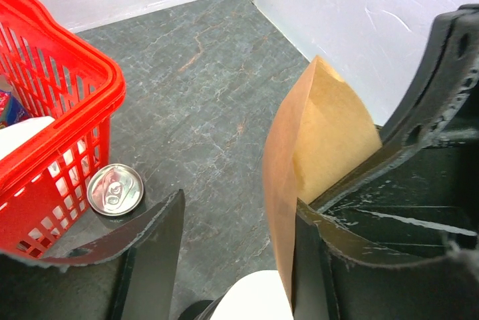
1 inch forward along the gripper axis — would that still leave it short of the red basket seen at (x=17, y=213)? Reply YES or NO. YES
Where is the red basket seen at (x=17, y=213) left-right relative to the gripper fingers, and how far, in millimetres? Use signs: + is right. -180
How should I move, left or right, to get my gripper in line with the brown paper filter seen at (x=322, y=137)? right
